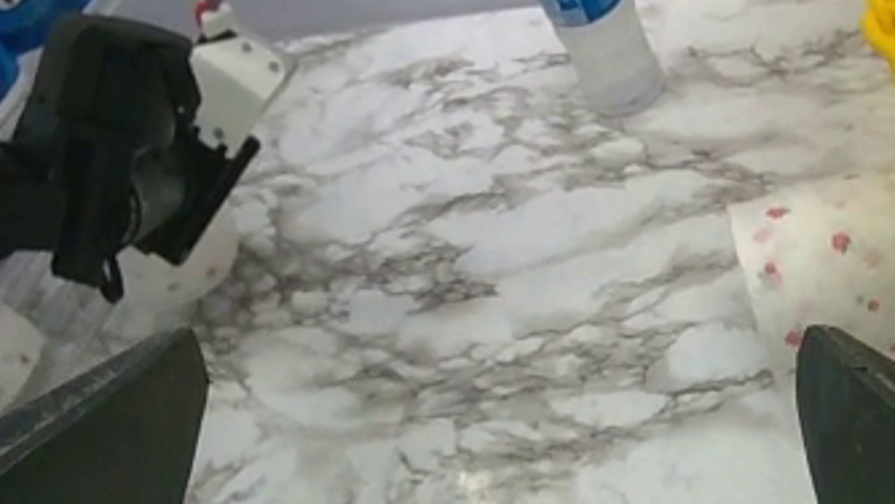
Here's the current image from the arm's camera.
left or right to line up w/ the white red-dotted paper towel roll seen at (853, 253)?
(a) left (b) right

b

